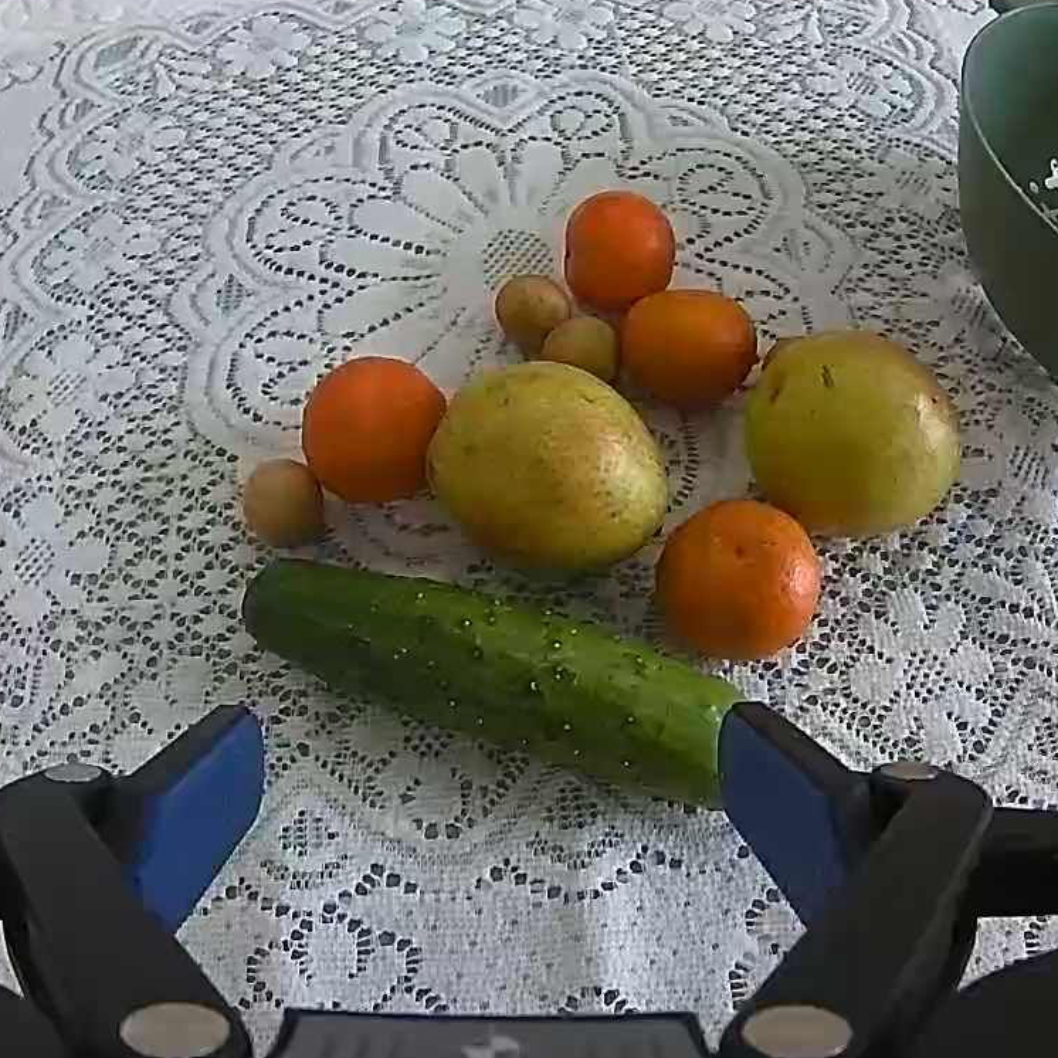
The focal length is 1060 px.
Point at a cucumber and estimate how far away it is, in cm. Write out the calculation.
Location: (526, 680)
Endpoints: (470, 734), (512, 601)
Apparent span = √((512 − 470)² + (734 − 601)²) = 139 px
Real span ≈ 3.8 cm
Distance = focal length × real span / apparent span = 1060 × 3.8 / 139 = 29.0 cm
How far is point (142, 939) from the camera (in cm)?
7.1
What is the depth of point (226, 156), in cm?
44.7
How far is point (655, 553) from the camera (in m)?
0.33
